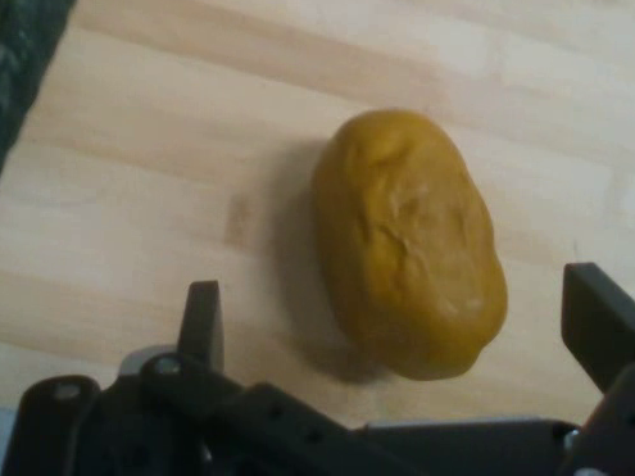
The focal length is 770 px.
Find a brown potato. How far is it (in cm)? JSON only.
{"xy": [408, 241], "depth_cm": 24.4}
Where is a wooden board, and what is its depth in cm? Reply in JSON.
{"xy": [348, 1], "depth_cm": 32.1}
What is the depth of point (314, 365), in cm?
28.5
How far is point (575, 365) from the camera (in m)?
0.304
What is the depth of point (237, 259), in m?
0.288
